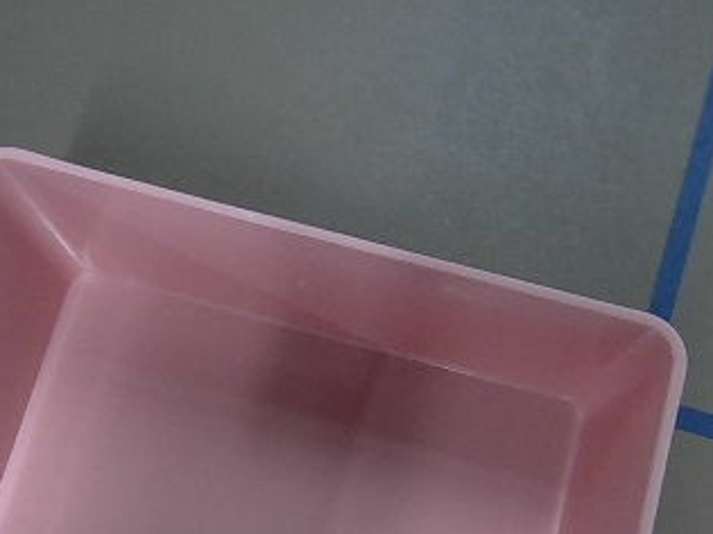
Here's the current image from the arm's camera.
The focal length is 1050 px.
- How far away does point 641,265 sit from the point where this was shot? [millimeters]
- approx. 447 millimeters
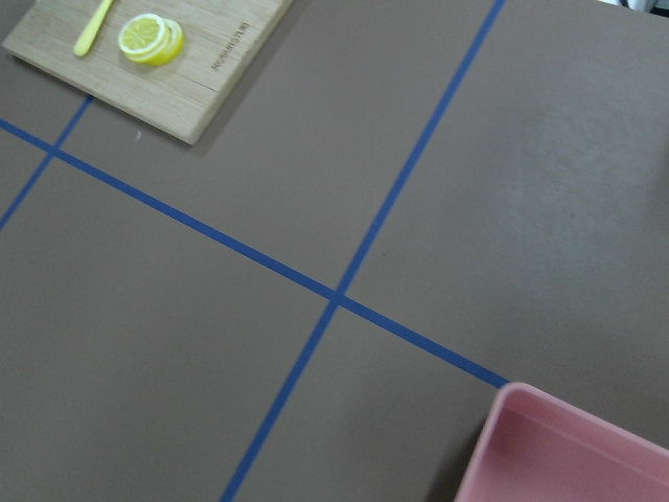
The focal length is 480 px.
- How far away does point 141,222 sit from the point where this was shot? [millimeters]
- approx. 521 millimeters
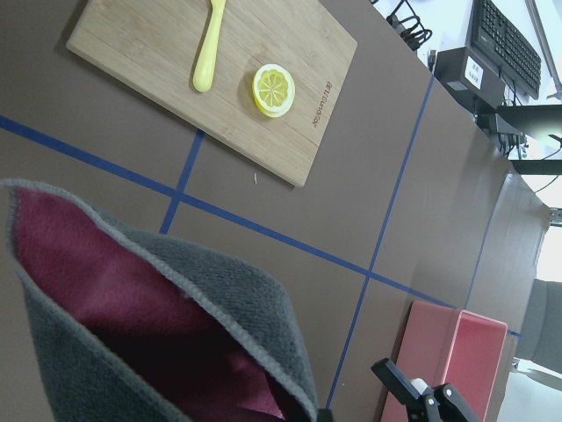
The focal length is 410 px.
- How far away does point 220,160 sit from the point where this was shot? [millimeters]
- approx. 502 millimeters
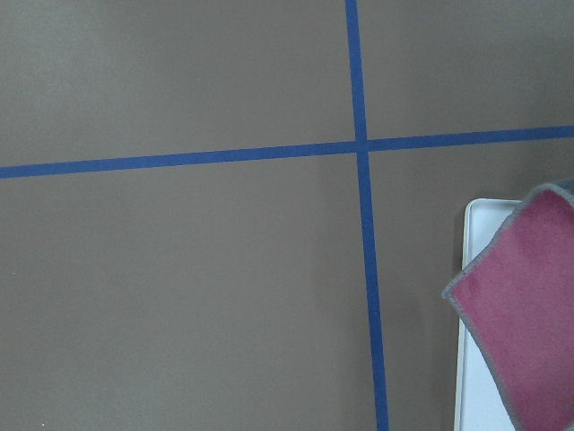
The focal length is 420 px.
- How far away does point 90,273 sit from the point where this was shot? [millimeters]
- approx. 357 millimeters
